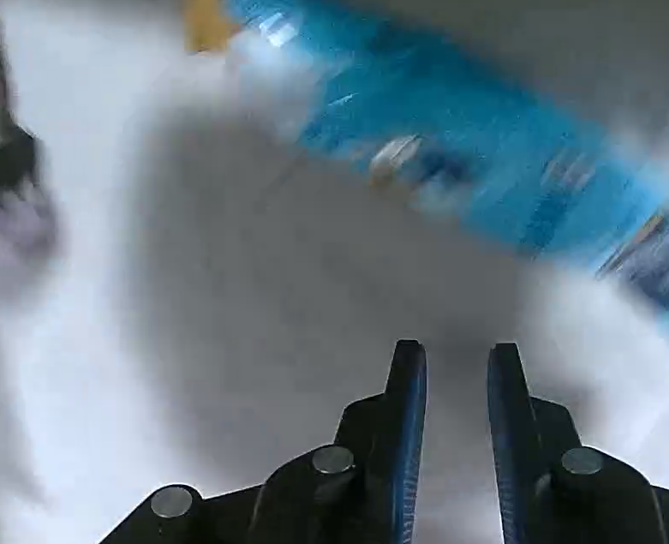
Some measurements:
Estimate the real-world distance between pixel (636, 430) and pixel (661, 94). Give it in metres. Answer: 0.075 m
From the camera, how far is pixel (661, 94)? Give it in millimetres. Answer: 82 mm
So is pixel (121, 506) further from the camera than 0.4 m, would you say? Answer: no
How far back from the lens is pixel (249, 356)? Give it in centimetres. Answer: 13.3 cm
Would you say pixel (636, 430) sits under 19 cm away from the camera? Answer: yes
